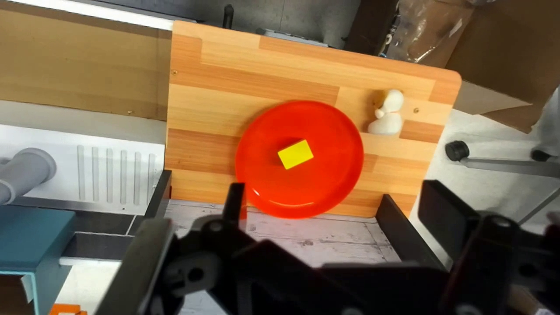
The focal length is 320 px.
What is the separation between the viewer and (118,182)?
17.96 inches

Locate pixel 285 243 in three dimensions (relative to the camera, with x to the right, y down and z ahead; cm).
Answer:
(0.7, 11.5, 43.3)

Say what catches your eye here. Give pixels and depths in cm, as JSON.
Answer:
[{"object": "small yellow block", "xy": [295, 154], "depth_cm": 44.4}, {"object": "light-brown wooden counter", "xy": [227, 100], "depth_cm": 42.8}, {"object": "orange-red round dish", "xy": [323, 186], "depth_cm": 49.0}]

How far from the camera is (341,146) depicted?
468 millimetres

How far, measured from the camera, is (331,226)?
1.607ft

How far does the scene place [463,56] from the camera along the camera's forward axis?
2.948 ft

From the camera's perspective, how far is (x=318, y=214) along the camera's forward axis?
0.48m

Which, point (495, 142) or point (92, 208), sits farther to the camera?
point (495, 142)

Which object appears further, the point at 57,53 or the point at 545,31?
the point at 545,31

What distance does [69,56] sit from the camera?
0.47 metres

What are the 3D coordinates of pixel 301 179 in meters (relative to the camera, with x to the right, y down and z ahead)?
(0.033, 0.032, 0.484)

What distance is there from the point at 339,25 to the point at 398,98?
58.1 centimetres

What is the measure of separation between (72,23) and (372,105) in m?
0.43

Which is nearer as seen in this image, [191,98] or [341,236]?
[191,98]

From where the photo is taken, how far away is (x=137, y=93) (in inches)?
19.86

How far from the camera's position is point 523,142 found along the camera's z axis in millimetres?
1146

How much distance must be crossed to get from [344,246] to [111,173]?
1.123 ft

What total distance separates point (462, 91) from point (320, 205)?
0.48 metres
